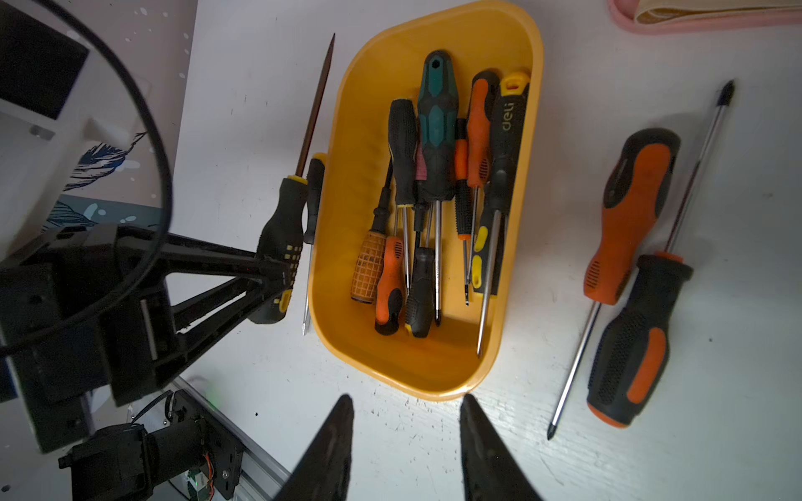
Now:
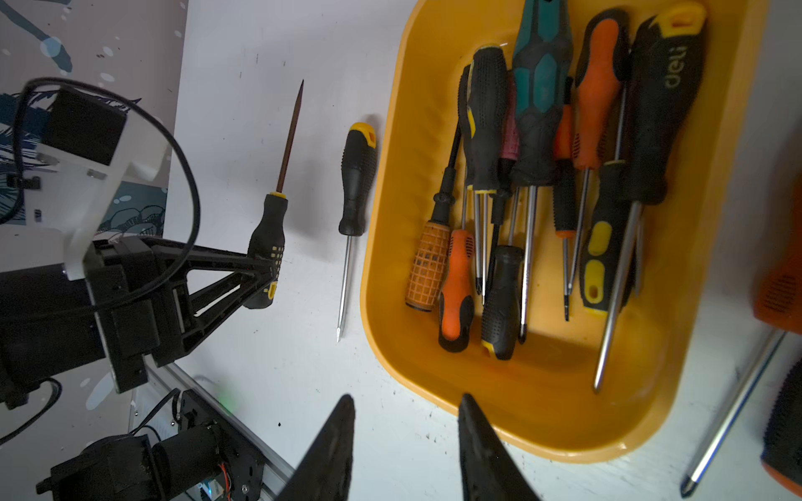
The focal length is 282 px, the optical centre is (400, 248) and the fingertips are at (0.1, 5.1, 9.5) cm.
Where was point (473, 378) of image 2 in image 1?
[400, 355]
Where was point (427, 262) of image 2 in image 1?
[366, 262]
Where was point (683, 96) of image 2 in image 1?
[515, 136]
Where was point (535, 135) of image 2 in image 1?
[434, 162]
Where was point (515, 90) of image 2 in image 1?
[420, 130]
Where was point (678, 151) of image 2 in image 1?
[516, 174]
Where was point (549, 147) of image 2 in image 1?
[445, 171]
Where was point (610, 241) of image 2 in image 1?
[485, 240]
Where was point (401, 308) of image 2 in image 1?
[347, 301]
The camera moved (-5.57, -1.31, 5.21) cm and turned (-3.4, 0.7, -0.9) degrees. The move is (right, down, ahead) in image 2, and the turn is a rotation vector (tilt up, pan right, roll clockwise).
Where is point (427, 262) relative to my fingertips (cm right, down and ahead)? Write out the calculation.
Same point in image 1: (366, 262)
Lens distortion: small
Corrected for the turn = (366, 262) rotated by (3.4, -0.7, 0.9) degrees = (362, 245)
Shift in x = 362 - 427 = -65 px
Pixels from centre = 362 - 400 = -38 px
Depth = (focal length · move right - pixels from centre · move ahead) / shift = (282 · (-5.57) - (-38) · 5.21) / (-65) = (-1570.74 - (-197.98)) / (-65) = -1372.76 / (-65) = 21.1 cm
Right of the camera = (x - centre x) · depth / focal length = (427 - 400) · 21.1 / 282 = 2.0 cm
Down from the camera = (y - centre y) · depth / focal length = (262 - 248) · 21.1 / 282 = 1.0 cm
Offset = (right, down, depth) - fingertips = (2.0, 1.0, 21.1) - (0.1, 5.1, 9.5) = (1.9, -4.1, 11.6) cm
Between the fingers? no
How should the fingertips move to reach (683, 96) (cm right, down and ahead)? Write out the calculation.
Same point in image 1: (515, 136)
Lens distortion: small
Corrected for the turn = (515, 136) rotated by (3.4, -0.7, 0.9) degrees = (516, 119)
Shift in x = 516 - 683 = -167 px
Pixels from centre = 516 - 400 = 116 px
Depth = (focal length · move right - pixels from centre · move ahead) / shift = (282 · (-5.57) - 116 · 5.21) / (-167) = (-1570.74 - 604.36) / (-167) = -2175.1 / (-167) = 13.0 cm
Right of the camera ≈ 13.1 cm
Down from the camera ≈ -6.6 cm
Offset = (right, down, depth) - fingertips = (13.1, -6.6, 13.0) - (0.1, 5.1, 9.5) = (13.0, -11.7, 3.5) cm
Between the fingers? no
